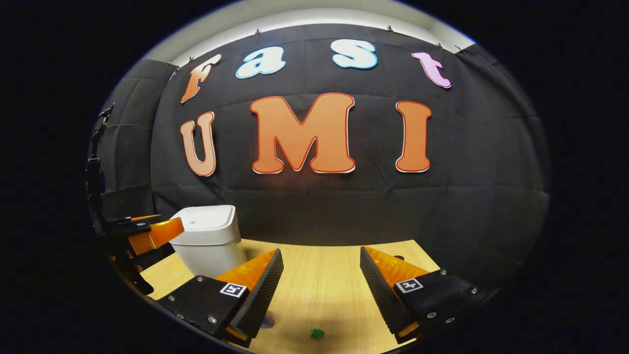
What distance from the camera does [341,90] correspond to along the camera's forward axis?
22.12 inches

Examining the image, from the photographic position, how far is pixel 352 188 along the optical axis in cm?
66.0

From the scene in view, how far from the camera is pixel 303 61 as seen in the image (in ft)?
1.708

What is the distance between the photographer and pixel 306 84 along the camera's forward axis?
55.9 cm

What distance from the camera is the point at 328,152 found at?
61.5 centimetres

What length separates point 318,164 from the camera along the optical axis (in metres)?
0.625

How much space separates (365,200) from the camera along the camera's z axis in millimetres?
672
